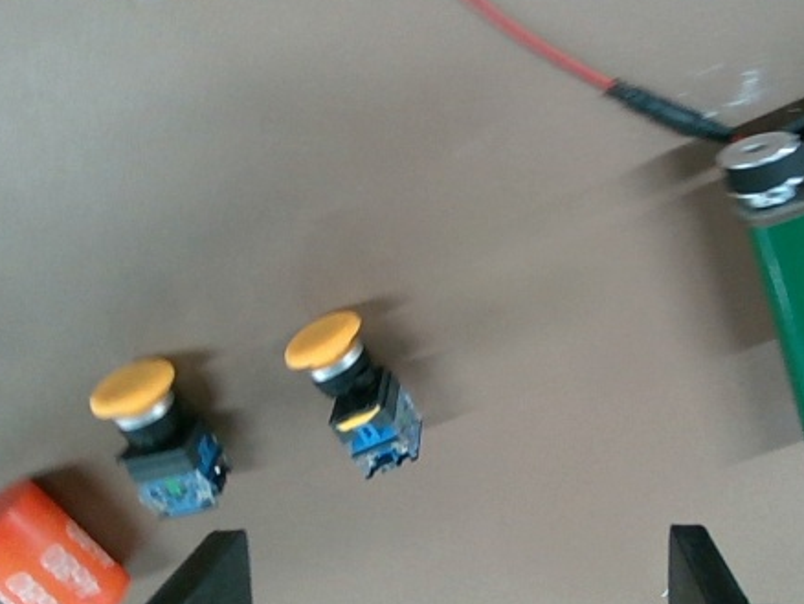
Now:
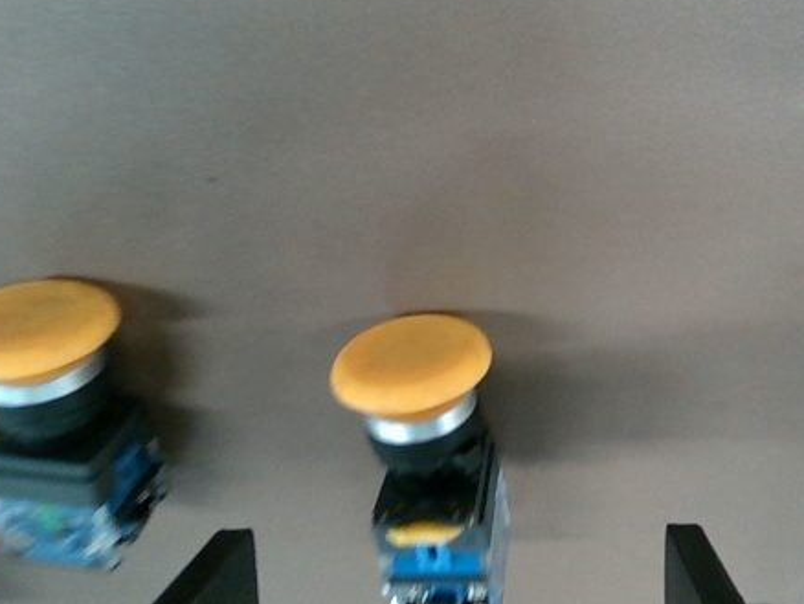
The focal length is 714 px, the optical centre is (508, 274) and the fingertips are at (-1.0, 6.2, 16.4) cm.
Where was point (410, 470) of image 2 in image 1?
[339, 393]
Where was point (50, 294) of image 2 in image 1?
[136, 368]
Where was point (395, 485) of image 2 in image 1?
[336, 404]
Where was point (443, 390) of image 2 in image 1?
[338, 344]
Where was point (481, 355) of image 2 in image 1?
[354, 322]
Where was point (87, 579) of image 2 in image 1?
[205, 516]
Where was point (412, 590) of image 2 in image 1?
[367, 458]
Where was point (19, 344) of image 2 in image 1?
[130, 392]
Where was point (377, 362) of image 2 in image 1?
[304, 343]
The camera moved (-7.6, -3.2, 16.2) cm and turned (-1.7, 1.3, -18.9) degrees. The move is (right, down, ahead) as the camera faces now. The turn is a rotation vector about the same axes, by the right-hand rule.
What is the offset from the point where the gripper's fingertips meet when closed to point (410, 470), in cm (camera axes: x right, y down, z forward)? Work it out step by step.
Same point in image 1: (339, 393)
Lens distortion: small
Corrected for the turn = (339, 393) rotated by (1.7, -1.3, 18.9) degrees = (297, 309)
Shift in y = 309 - 470 = -161 px
Pixels from centre = 309 - 274 = 35 px
Depth = (focal length * move down - pixels from centre * move ahead) / shift = (714 * (-3.2) - 35 * 16.2) / (-161) = (-2284.8 - 567) / (-161) = -2851.8 / (-161) = 17.7 cm
Right of the camera = (x - centre x) * depth / focal length = (410 - 508) * 17.7 / 714 = -2.4 cm
Down from the camera = (y - centre y) * depth / focal length = (470 - 274) * 17.7 / 714 = 4.9 cm
From the fingertips = (right, down, depth) - fingertips = (-2.4, 4.9, 17.7) - (-1.0, 6.2, 16.4) = (-1.4, -1.3, 1.3) cm
Would closing now pinch that exact spot? maybe
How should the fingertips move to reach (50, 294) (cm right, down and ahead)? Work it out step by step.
Same point in image 1: (136, 368)
Lens distortion: small
Corrected for the turn = (136, 368) rotated by (1.7, -1.3, 18.9) degrees = (109, 218)
Shift in y = 218 - 294 = -76 px
Pixels from centre = 218 - 274 = -56 px
Depth = (focal length * move down - pixels from centre * move ahead) / shift = (714 * (-3.2) - (-56) * 16.2) / (-76) = (-2284.8 - (-907.2)) / (-76) = -1377.6 / (-76) = 18.1 cm
Right of the camera ~ -11.8 cm
Down from the camera ~ 0.5 cm
From the fingertips = (right, down, depth) - fingertips = (-11.8, 0.5, 18.1) - (-1.0, 6.2, 16.4) = (-10.8, -5.7, 1.7) cm
Would closing now pinch that exact spot? no
